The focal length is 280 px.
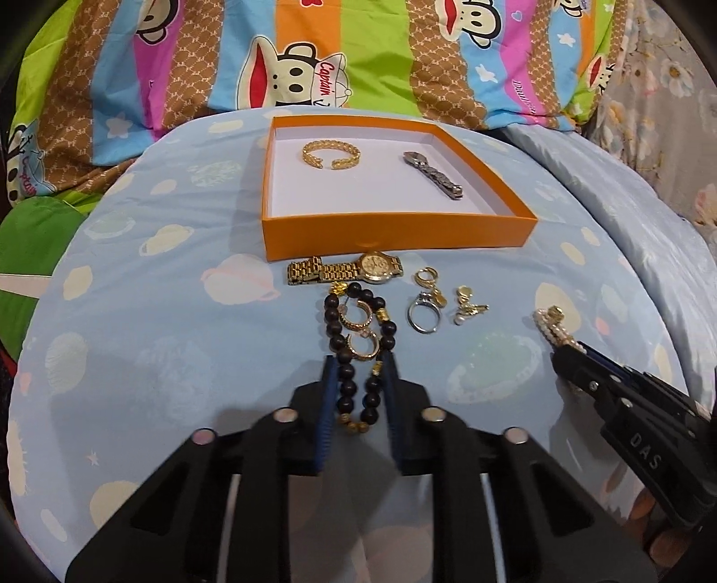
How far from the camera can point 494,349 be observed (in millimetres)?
144

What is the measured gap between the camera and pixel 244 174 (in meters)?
0.225

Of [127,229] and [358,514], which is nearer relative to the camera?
[358,514]

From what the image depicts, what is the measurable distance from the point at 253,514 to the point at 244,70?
580mm

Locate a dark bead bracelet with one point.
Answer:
(332, 314)

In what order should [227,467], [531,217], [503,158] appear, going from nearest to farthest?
1. [227,467]
2. [531,217]
3. [503,158]

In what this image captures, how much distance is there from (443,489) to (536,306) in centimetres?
16.6

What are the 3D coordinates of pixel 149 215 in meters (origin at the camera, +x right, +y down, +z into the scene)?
(-0.179, -0.065, 0.180)

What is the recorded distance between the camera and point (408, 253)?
18.2cm

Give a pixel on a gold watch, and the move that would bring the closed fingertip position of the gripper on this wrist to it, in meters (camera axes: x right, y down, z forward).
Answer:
(349,269), offset (-0.005, -0.048, 0.035)

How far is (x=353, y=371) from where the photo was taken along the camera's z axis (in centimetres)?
12.5

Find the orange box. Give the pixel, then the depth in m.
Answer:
(399, 233), 0.171 m

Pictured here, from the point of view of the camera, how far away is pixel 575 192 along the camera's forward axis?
13.24 inches

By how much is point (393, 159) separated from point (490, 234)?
0.145 m

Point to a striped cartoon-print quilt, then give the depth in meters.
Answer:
[313, 67], 0.390 meters

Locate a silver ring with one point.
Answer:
[421, 314]

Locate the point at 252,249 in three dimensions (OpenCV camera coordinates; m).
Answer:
(-0.068, -0.027, 0.168)

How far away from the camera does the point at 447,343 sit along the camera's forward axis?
0.144m

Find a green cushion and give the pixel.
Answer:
(31, 251)

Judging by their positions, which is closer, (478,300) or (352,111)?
(478,300)

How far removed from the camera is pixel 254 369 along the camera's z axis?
122 millimetres

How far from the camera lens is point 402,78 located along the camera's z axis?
1.431 ft

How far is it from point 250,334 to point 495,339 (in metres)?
0.138
